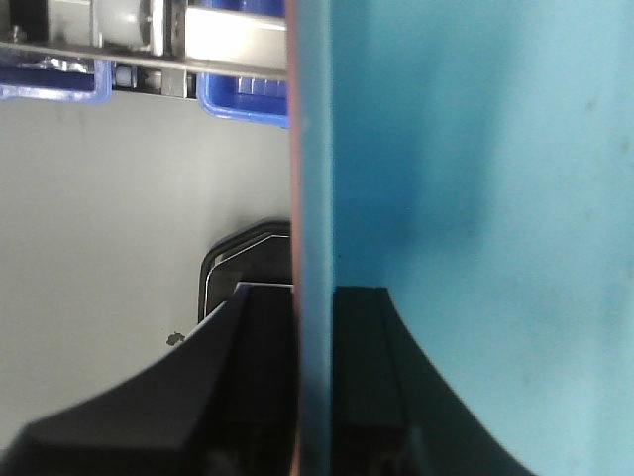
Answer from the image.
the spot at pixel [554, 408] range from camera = 18cm
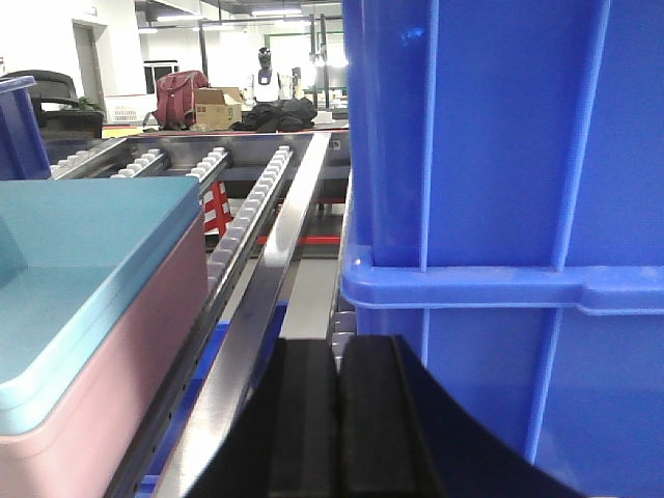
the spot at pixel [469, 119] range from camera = 23cm
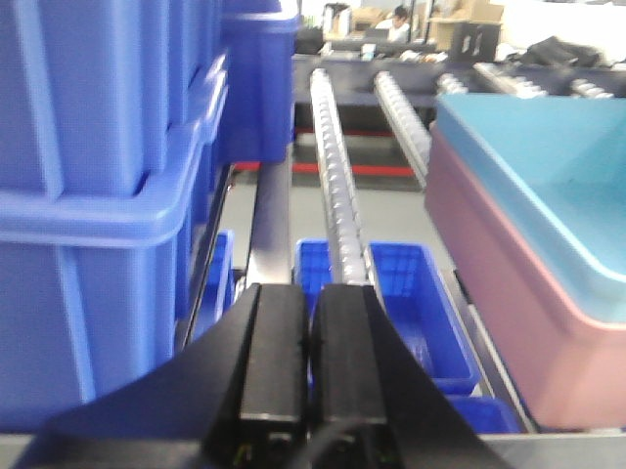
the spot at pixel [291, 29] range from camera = 54cm
